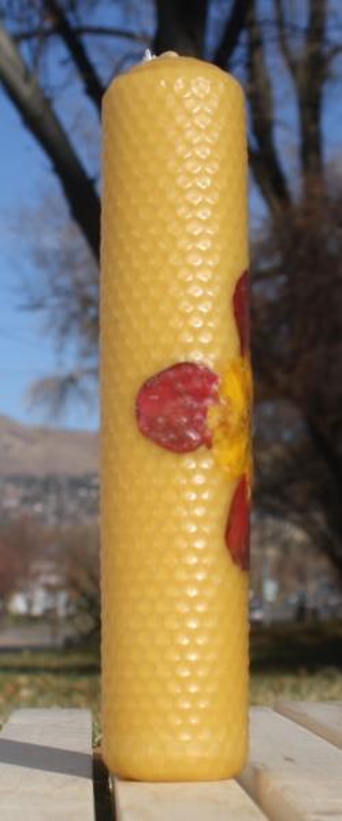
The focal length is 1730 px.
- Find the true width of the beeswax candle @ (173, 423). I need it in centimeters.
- Roughly 4.2 cm
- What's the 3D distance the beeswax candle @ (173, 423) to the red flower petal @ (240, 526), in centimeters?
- Roughly 3.9 cm
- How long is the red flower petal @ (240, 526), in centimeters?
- Roughly 2.8 cm
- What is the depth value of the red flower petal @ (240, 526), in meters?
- Roughly 0.533 m
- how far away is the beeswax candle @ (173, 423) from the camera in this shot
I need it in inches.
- Roughly 20.7 in
